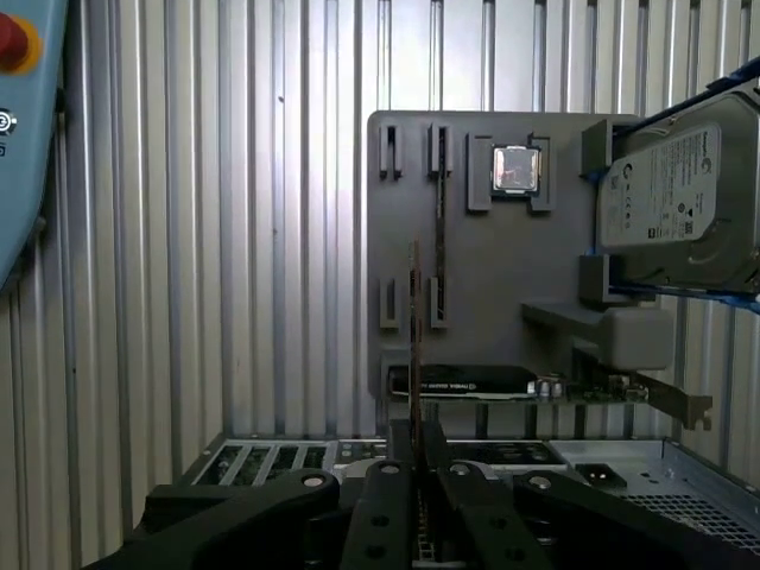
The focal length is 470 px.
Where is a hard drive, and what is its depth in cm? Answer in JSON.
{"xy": [677, 207], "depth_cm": 26.2}
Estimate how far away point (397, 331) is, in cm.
35.3
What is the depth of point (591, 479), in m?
0.325
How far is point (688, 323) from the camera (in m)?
0.368
